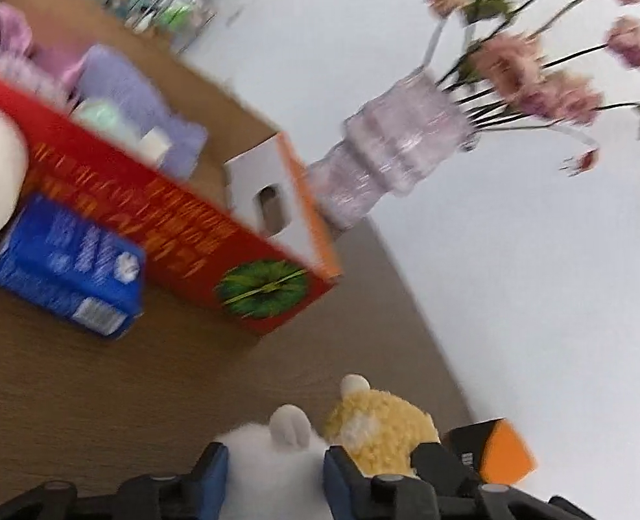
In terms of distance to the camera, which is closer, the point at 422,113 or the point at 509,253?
the point at 422,113

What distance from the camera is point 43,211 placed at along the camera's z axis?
0.22 metres

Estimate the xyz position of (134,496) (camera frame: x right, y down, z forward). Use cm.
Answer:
(-3.5, 4.4, 7.9)

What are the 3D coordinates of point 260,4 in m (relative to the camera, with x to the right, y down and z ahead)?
(-0.203, -0.983, 1.660)

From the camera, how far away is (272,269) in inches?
12.06

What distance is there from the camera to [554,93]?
516mm

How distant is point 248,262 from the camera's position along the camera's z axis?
0.980ft

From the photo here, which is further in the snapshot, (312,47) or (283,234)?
(312,47)

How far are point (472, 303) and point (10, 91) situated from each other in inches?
26.95

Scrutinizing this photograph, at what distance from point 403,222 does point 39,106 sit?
74.0 centimetres

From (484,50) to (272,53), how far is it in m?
1.12

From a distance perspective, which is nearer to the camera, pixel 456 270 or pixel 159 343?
pixel 159 343

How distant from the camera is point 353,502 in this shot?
0.306 ft

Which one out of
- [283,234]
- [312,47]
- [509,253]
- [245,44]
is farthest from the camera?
[245,44]

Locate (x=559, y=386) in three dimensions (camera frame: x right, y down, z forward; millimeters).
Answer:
(336, 163, 599)

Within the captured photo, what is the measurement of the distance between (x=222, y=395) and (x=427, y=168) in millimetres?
479

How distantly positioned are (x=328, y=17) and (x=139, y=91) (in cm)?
116.1

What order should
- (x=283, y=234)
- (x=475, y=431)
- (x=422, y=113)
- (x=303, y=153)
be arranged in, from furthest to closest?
(x=303, y=153), (x=422, y=113), (x=475, y=431), (x=283, y=234)

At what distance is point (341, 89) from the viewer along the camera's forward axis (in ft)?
3.82

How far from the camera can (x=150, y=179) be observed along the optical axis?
0.24 m

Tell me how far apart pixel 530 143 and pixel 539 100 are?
25.8 cm

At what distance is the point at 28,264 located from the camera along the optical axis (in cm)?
19.0

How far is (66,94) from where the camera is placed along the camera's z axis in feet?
0.87
